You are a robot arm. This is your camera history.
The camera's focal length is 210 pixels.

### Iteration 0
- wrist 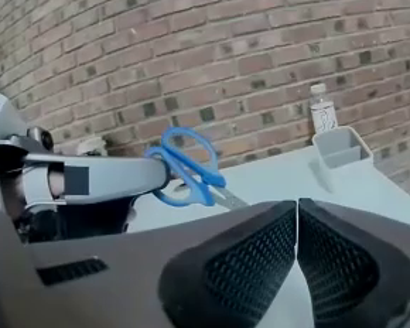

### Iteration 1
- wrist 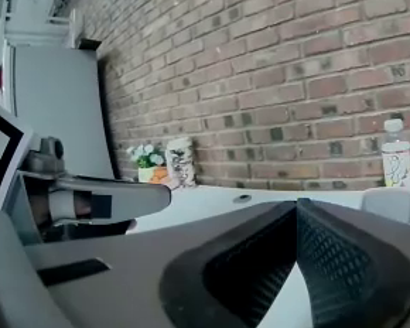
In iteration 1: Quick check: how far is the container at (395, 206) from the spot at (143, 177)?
about 93.7 cm

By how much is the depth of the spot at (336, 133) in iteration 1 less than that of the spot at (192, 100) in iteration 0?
17.3 cm

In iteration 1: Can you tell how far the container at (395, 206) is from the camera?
about 26.8 cm

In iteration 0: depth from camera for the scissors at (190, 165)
about 20.4 cm

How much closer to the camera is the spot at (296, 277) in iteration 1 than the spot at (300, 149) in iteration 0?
27.3 cm

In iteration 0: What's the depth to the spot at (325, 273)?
about 8.4 cm

